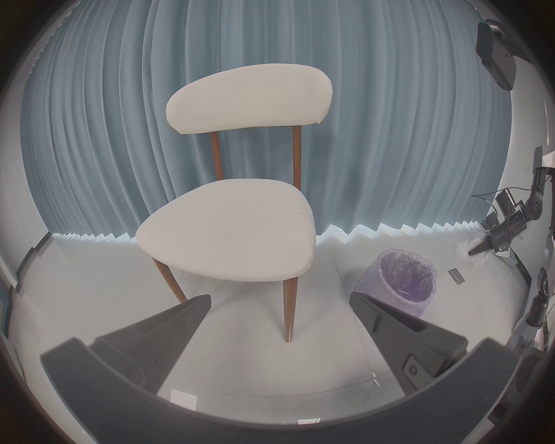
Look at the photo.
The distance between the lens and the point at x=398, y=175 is 66 cm.
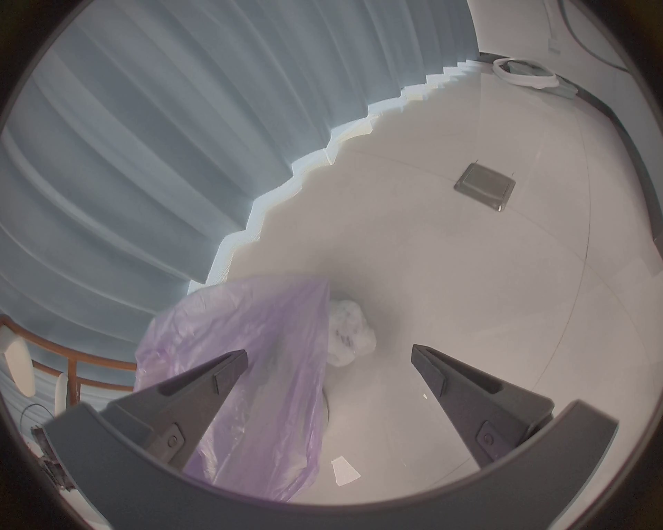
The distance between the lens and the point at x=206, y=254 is 53 cm.
